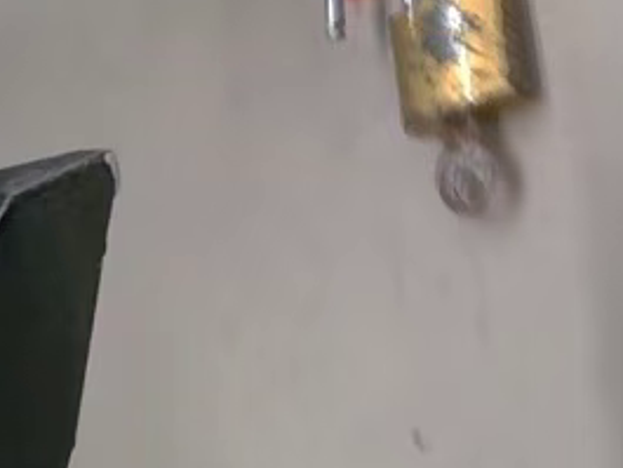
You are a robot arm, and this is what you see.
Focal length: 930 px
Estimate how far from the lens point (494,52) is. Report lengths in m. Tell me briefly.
Around 0.150 m.
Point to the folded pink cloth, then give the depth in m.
This image doesn't seem to have a folded pink cloth in it.
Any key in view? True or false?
True
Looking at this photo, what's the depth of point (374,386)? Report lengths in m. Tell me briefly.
Roughly 0.169 m from the viewpoint.
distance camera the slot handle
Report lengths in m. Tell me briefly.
This image doesn't seem to have a slot handle in it.
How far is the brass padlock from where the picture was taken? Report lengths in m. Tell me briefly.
0.155 m, roughly.
